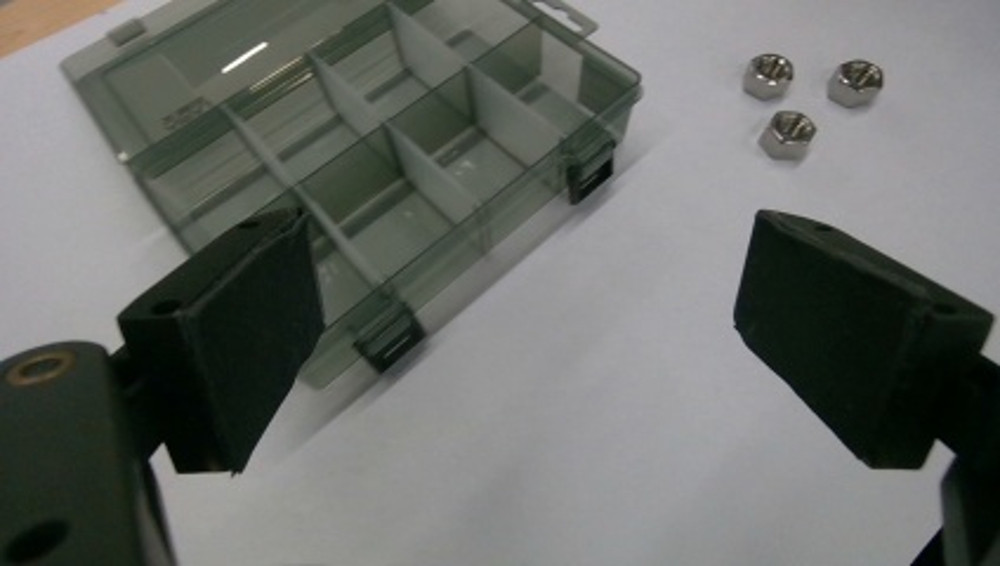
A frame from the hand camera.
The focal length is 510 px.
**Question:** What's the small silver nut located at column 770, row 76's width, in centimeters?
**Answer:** 2 centimeters.

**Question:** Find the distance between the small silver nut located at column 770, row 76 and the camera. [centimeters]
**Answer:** 27 centimeters.

